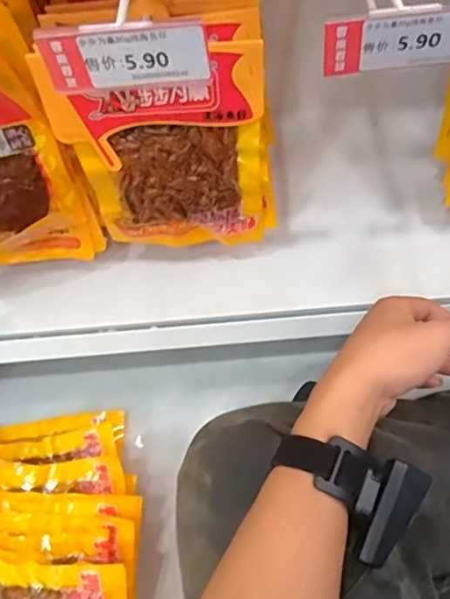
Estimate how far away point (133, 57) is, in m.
0.33
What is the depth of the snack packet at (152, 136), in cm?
50.3
